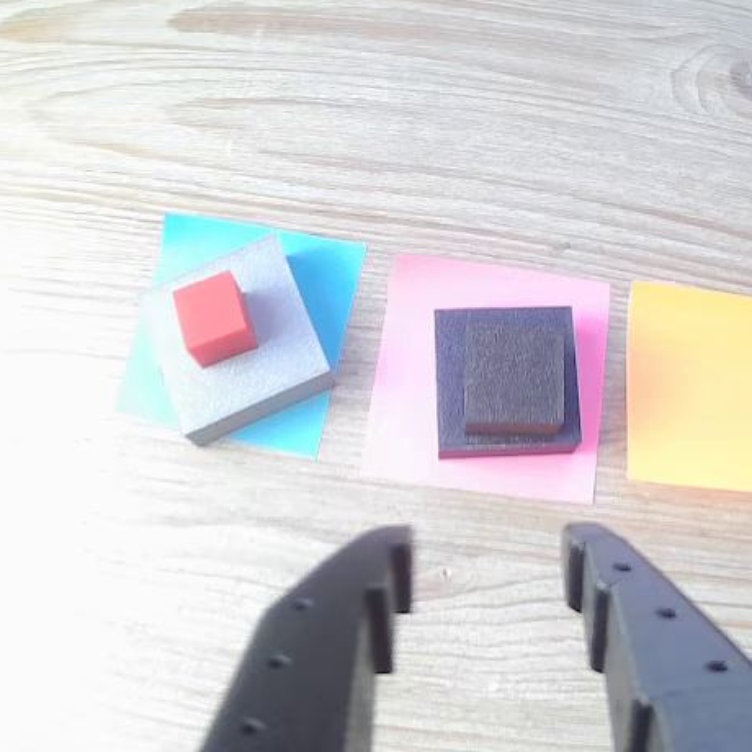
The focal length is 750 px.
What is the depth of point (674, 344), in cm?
35.1
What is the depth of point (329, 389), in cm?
34.0
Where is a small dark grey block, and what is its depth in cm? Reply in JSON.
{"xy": [515, 376], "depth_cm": 31.2}
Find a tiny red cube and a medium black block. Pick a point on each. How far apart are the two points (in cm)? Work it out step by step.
Tiny red cube: pixel (216, 317), depth ~ 30.6 cm
Medium black block: pixel (453, 386), depth ~ 31.9 cm
Gap across the image ~ 10.6 cm
Depth gap = 31.9 - 30.6 = 1.3 cm
Straight-line distance = sqrt(gap across the image**2 + depth gap**2) = sqrt(10.6**2 + 1.3**2) = 10.7 cm
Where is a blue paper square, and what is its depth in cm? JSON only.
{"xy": [326, 280], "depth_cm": 36.1}
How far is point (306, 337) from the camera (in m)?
0.325
